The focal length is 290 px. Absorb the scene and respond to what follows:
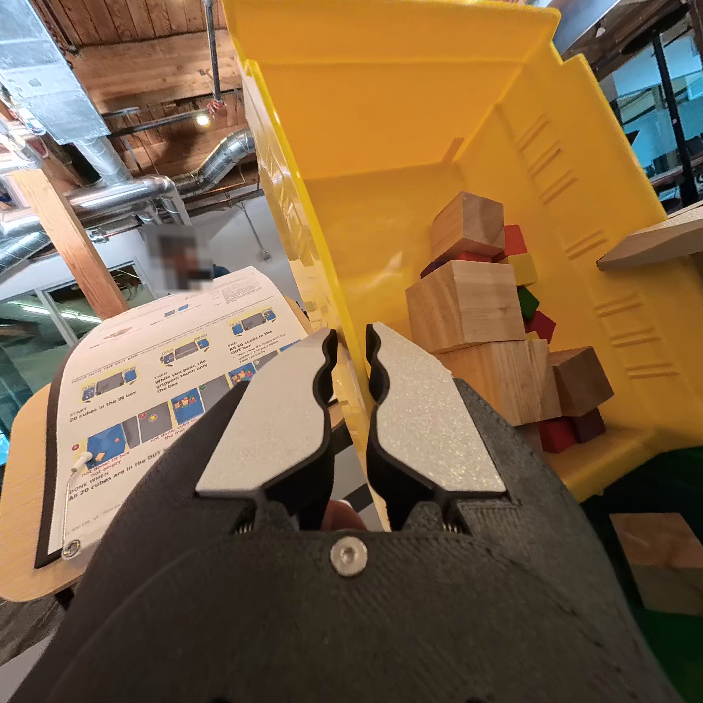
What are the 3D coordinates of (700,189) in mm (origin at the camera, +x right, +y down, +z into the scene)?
(4279, -1988, 3619)

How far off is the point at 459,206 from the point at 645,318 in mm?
137

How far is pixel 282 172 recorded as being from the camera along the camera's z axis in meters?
0.139

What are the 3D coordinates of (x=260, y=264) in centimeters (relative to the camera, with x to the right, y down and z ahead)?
(-137.3, -130.2, 443.4)

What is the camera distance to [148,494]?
0.062 meters

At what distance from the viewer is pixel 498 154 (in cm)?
23.6

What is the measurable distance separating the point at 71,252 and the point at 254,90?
2893 millimetres

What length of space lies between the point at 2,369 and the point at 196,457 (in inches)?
214.86

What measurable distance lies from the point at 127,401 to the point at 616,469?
1.426ft

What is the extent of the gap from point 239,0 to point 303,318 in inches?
11.12

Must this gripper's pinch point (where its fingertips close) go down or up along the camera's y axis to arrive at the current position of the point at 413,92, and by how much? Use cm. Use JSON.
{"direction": "up", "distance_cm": 16.3}

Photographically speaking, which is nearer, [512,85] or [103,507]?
[512,85]

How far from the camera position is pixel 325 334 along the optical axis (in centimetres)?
11.6

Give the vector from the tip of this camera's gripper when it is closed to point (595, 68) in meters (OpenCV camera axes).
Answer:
(4.053, -4.687, 4.748)

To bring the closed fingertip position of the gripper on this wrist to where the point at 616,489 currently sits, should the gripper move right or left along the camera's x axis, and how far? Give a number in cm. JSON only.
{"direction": "right", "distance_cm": 19.1}

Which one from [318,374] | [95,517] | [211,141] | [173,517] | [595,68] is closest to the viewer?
[173,517]

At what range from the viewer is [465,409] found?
8.3 centimetres

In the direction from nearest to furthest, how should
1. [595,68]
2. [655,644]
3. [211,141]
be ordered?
[655,644]
[211,141]
[595,68]

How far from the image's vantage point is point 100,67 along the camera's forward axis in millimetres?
2222

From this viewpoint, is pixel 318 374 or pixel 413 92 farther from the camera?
pixel 413 92

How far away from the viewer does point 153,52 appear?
2.335 meters

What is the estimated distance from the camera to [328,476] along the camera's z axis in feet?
0.250

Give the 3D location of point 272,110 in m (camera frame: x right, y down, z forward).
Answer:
(-0.035, -0.107, 0.131)

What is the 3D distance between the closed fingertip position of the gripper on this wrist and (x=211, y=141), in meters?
4.575

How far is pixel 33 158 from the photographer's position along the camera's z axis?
6.125 feet

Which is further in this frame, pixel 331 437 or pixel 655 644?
pixel 655 644

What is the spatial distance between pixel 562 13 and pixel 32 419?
4.913 m
